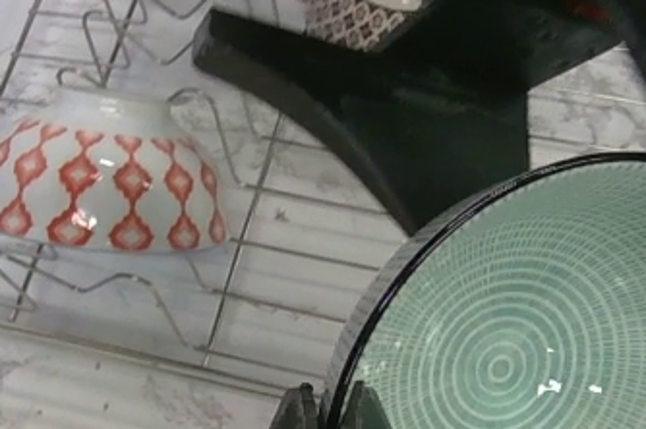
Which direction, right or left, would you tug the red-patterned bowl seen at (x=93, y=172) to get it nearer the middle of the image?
Right.
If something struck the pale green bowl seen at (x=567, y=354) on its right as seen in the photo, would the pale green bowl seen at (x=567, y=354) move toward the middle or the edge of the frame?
The middle.
